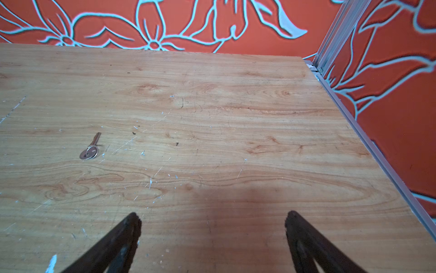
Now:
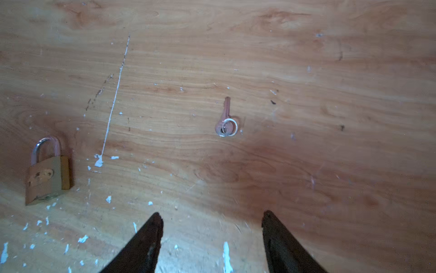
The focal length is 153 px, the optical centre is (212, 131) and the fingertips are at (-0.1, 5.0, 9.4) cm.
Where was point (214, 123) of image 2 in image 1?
[80, 151]
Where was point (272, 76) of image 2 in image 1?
[137, 118]
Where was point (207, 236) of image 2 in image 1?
[35, 255]
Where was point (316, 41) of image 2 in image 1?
[169, 99]
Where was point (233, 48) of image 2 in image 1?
[113, 103]
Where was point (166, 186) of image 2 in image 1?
[5, 214]
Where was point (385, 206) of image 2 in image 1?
[197, 188]
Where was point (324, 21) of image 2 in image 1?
[176, 89]
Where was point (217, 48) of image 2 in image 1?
[101, 103]
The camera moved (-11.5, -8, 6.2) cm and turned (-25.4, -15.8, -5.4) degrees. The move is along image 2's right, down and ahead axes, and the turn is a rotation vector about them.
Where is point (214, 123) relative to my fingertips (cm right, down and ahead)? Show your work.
Match in image 1: (80, 151)
Lens distortion: small
Without the rotation = (80, 151) rotated by (25.4, 15.8, 5.4) degrees = (138, 74)
Disparity in x = 138 - 214 = -76 px
Pixels from centre = 138 - 212 = -74 px
Depth = (focal length * move right - pixels from centre * move ahead) / disparity = (153 * (-11.5) - (-74) * 6.2) / (-76) = (-1759.5 - (-458.8)) / (-76) = -1300.7 / (-76) = 17.1 cm
Right of the camera = (x - centre x) * depth / focal length = (214 - 212) * 17.1 / 153 = 0.2 cm
Down from the camera = (y - centre y) * depth / focal length = (123 - 131) * 17.1 / 153 = -0.9 cm
From the fingertips = (right, down, depth) - fingertips = (0.2, -0.9, 17.1) - (-0.1, 5.0, 9.4) = (0.3, -5.9, 7.7) cm
Between the fingers? no
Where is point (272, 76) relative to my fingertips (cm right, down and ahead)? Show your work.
Match in image 1: (137, 118)
Lens distortion: small
Without the rotation = (137, 118) rotated by (25.4, 15.8, 5.4) degrees = (182, 41)
Disparity in x = 182 - 272 = -90 px
Pixels from centre = 182 - 212 = -30 px
Depth = (focal length * move right - pixels from centre * move ahead) / disparity = (153 * (-11.5) - (-30) * 6.2) / (-90) = (-1759.5 - (-186)) / (-90) = -1573.5 / (-90) = 17.5 cm
Right of the camera: about 6.8 cm
Down from the camera: about -5.8 cm
From the fingertips = (right, down, depth) - fingertips = (6.8, -5.8, 17.5) - (-0.1, 5.0, 9.4) = (6.9, -10.8, 8.1) cm
Between the fingers? no
